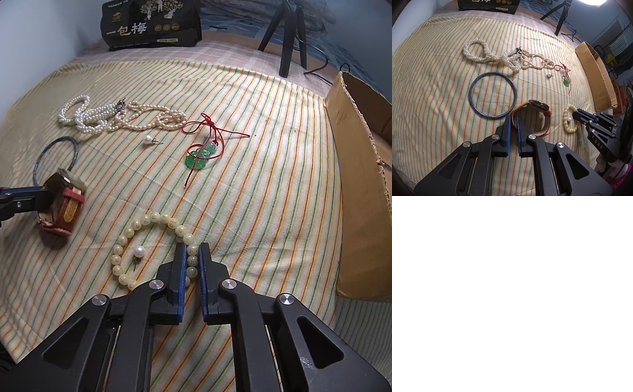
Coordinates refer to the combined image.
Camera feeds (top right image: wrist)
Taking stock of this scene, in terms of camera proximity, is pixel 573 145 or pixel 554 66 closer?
pixel 573 145

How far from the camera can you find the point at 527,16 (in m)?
0.289

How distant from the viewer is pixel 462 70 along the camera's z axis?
129mm

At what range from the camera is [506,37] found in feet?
0.603

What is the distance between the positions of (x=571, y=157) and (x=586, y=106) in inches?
8.42

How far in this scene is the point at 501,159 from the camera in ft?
0.346

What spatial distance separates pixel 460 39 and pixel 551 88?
21.1 centimetres

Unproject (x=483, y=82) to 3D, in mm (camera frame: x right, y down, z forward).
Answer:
(-44, -19, 133)

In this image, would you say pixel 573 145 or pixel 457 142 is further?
pixel 573 145

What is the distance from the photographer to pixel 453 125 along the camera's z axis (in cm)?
10.1

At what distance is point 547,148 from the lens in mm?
61

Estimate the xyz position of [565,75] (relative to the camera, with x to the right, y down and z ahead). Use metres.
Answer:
(0.128, -0.048, 0.197)

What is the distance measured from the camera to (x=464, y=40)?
147 mm

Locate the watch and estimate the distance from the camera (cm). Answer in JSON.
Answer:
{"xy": [536, 111], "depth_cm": 14.4}

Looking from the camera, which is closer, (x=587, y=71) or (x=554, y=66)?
(x=554, y=66)

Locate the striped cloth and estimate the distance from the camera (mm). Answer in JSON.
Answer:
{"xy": [436, 75], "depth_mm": 112}

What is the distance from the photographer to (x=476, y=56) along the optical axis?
144 mm

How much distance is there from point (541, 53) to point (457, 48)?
18.5 centimetres

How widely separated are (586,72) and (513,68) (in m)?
0.274

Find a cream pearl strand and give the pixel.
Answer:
(536, 62)
